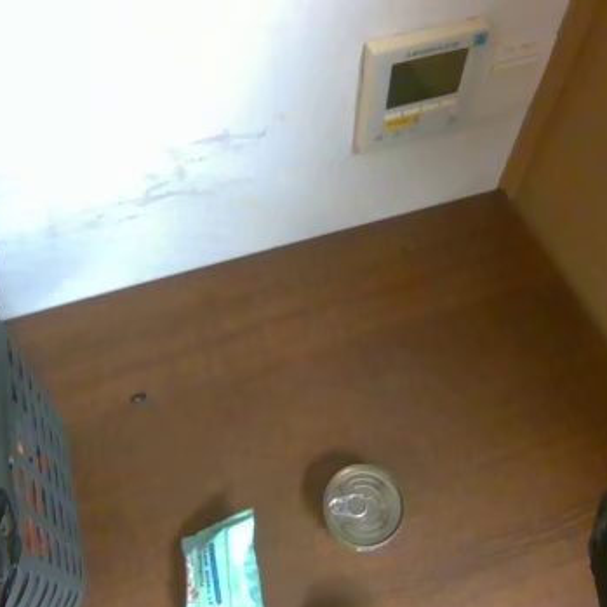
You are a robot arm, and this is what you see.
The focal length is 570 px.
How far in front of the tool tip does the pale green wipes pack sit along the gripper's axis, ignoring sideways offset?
About 10.9 inches.

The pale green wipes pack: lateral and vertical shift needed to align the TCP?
Slide 3.0 inches left and 13.1 inches down.

